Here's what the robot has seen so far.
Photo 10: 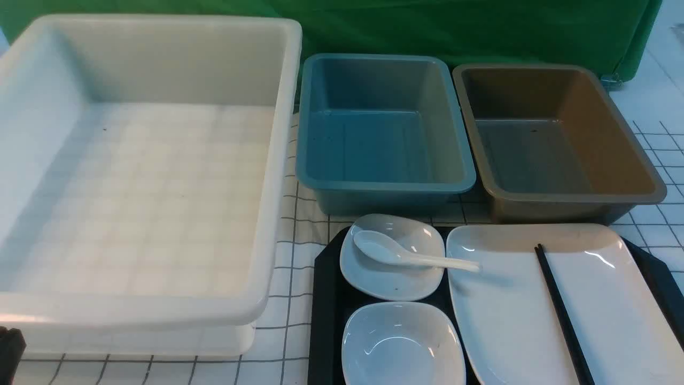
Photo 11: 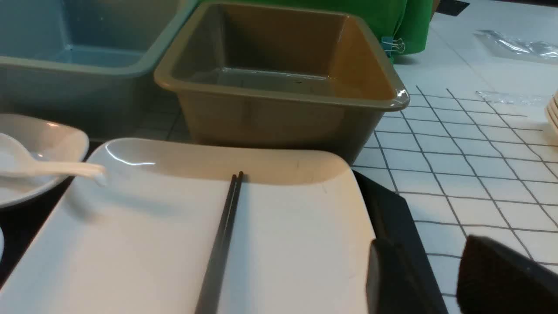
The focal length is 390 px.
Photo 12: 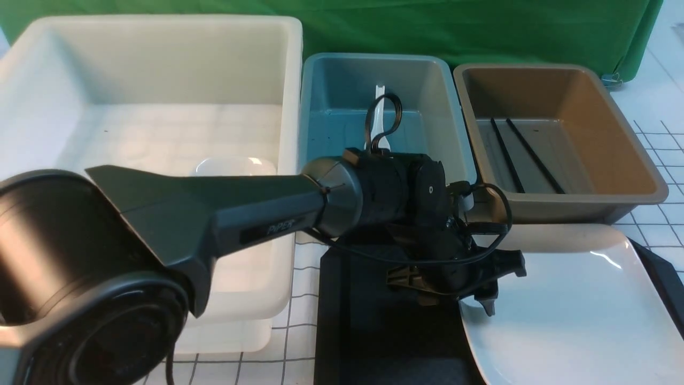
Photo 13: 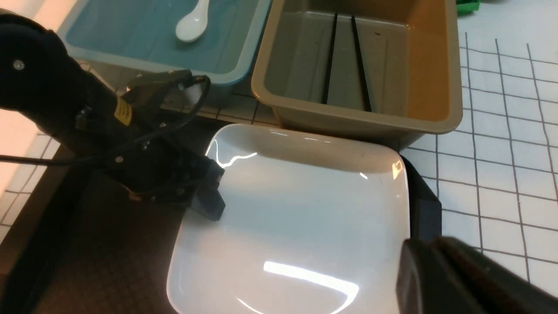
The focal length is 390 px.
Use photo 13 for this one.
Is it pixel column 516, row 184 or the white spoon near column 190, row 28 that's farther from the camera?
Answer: white spoon near column 190, row 28
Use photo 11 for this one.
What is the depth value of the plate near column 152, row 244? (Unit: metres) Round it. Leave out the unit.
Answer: 0.30
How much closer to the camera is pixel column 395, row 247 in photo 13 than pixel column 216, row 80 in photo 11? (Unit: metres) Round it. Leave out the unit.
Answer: 0.12
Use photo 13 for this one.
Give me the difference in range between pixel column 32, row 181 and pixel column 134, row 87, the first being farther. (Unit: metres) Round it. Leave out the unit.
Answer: 0.12
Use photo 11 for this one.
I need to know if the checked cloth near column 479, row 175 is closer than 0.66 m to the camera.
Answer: Yep.
